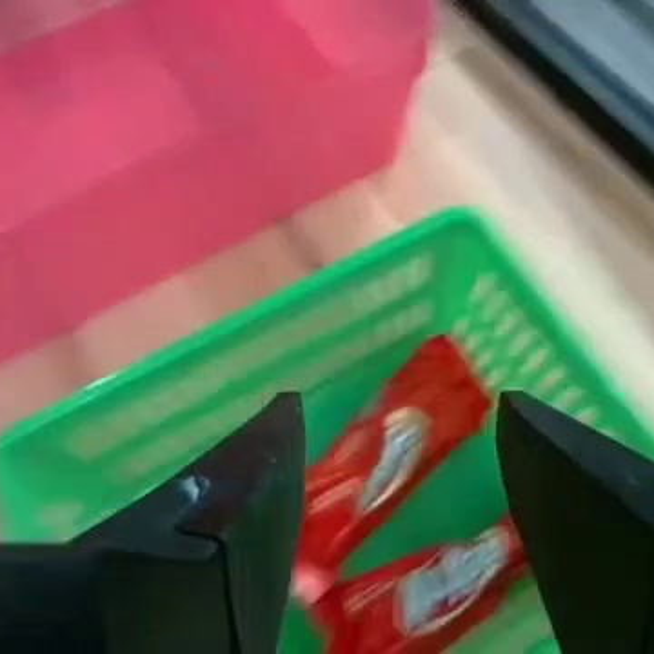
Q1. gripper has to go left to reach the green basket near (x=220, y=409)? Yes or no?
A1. Yes.

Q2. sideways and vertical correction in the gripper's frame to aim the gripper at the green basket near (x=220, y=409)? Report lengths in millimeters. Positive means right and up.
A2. (-55, -36)

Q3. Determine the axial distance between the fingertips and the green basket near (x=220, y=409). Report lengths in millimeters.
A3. 70

